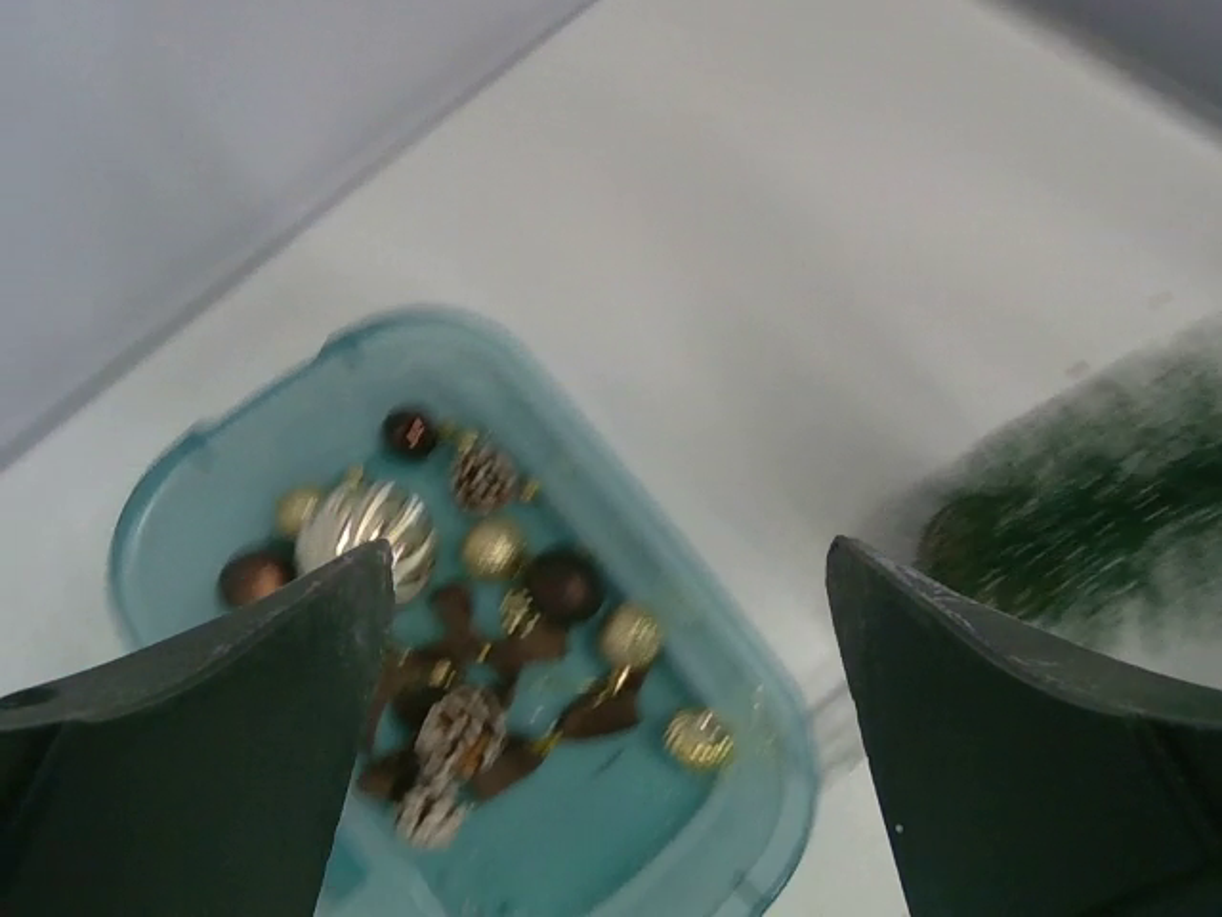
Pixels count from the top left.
Prompt: How wide is the ribbed gold ball near <493, 545> where the fingers would close on it?
Response: 1.4 in

Prompt: Is the dark brown ball ornament near <409, 434>'s width under 0.7 in? (Y/N)
Response: N

Prompt: Would you say the gold glitter ball near <631, 640> is wider than 3 in? (Y/N)
Response: N

Prompt: Range to the gold glitter ball near <631, 640>?
Response: 16.5 in

Prompt: distance from the tray near <613, 831> to the dark brown ball ornament near <409, 434>?
Response: 10.3 in

